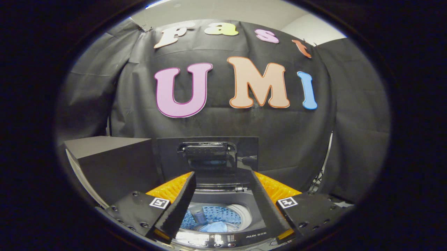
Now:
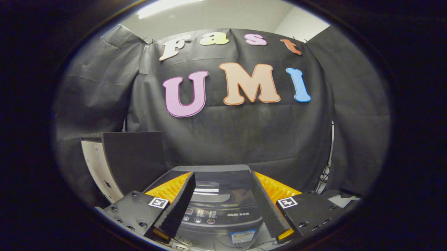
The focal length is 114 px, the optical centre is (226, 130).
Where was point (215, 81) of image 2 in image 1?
[220, 77]
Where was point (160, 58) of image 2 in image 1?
[155, 46]
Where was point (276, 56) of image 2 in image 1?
[288, 57]
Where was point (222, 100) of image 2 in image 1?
[227, 101]
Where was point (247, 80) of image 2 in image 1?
[258, 79]
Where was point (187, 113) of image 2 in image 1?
[183, 113]
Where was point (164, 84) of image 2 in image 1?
[156, 75]
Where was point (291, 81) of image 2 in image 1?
[301, 86]
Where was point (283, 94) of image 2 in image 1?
[292, 100]
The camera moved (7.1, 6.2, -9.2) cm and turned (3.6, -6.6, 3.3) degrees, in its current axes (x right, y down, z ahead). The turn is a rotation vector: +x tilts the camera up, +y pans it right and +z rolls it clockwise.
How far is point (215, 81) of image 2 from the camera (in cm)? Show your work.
Match in image 1: (220, 77)
Lens distortion: too large to triangulate
Estimated depth ~ 56.4 cm
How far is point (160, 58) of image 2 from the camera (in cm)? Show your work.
Match in image 1: (155, 46)
Lens distortion: too large to triangulate
Estimated depth ~ 59.4 cm
